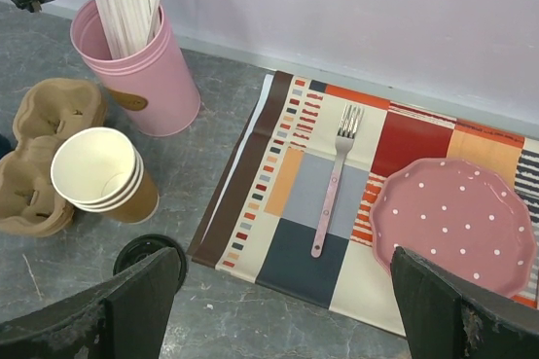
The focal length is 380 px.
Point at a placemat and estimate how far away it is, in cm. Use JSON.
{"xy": [255, 234], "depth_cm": 48.4}
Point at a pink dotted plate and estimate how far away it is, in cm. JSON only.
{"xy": [448, 208], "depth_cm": 47.7}
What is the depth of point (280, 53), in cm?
59.2
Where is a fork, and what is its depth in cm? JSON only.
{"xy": [352, 115], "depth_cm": 53.4}
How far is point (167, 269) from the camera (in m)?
0.138
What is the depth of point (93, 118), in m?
0.485
